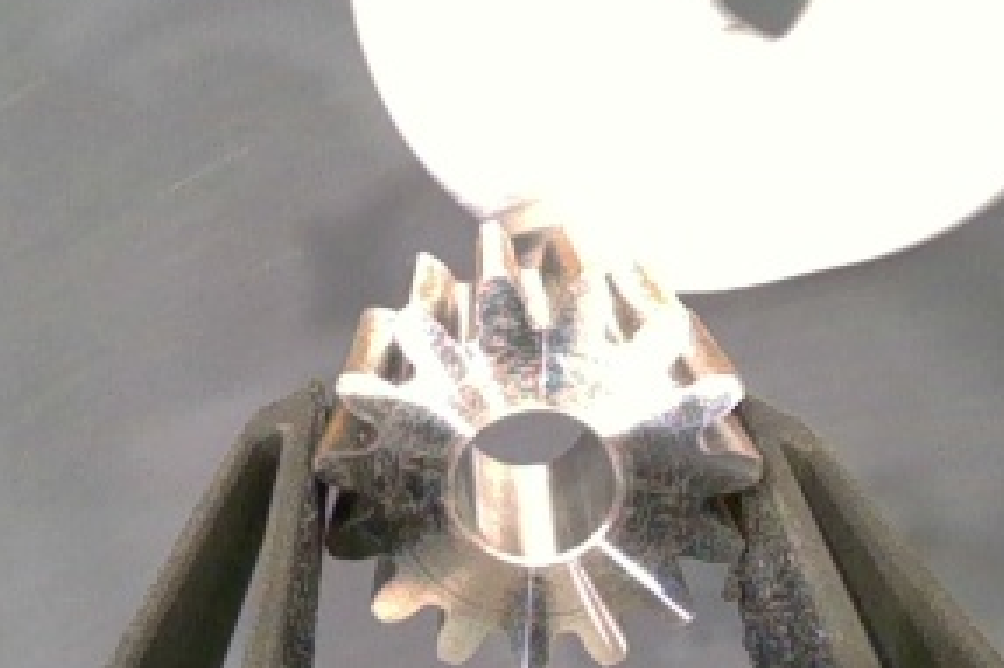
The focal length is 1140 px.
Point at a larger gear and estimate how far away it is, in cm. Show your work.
Position in the image: (522, 533)
Edges: (441, 650), (633, 266)
Apparent size = √((633 − 441)² + (650 − 266)²) = 429 px
True size ≈ 4.3 cm
Distance from the camera = focal length × true size ÷ apparent size = 1140 × 4.3 ÷ 429 = 11.4 cm
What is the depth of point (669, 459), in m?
0.107
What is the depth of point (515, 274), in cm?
10.8
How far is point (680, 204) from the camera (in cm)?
23.2
